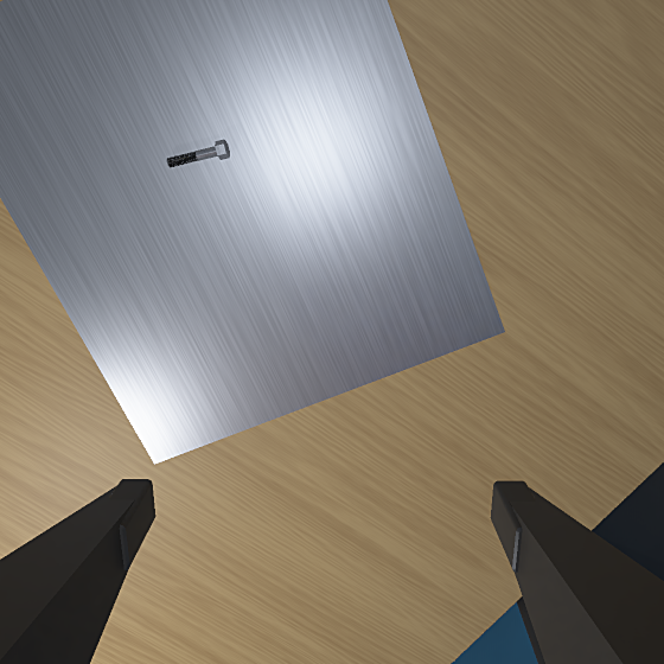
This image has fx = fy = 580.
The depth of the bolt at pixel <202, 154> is 33.7cm.
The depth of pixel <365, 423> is 39.4cm.
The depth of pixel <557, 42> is 31.9cm.
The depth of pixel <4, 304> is 37.8cm.
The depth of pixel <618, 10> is 31.3cm.
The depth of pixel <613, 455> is 39.5cm.
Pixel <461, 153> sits 33.9cm from the camera.
